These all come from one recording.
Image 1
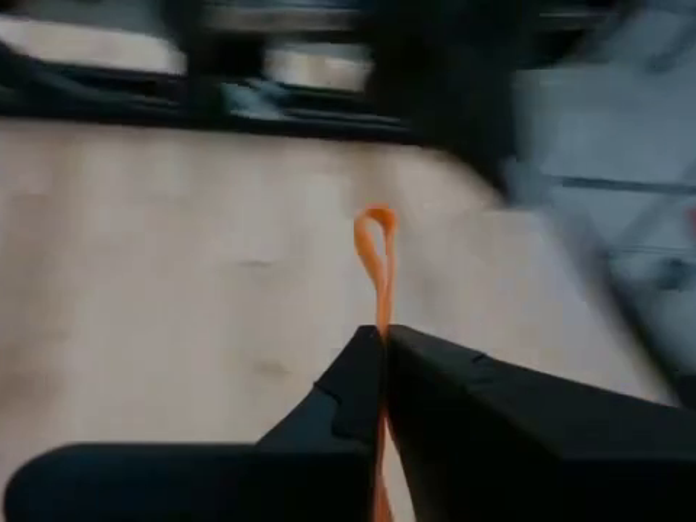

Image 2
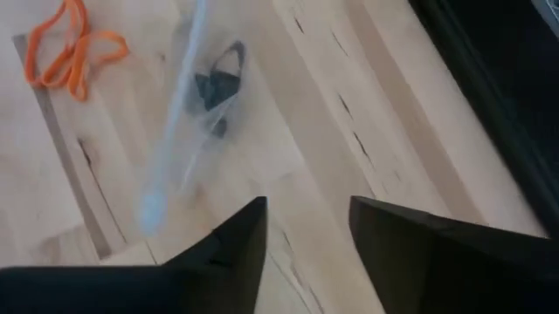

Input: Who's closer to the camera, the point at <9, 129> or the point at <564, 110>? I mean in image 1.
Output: the point at <9, 129>
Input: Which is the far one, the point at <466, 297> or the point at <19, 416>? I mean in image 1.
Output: the point at <466, 297>
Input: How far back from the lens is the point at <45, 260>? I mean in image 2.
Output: roughly 0.203 m
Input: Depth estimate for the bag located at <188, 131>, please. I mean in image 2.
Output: roughly 0.236 m
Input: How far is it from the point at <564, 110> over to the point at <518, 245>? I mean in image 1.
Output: roughly 2.125 m
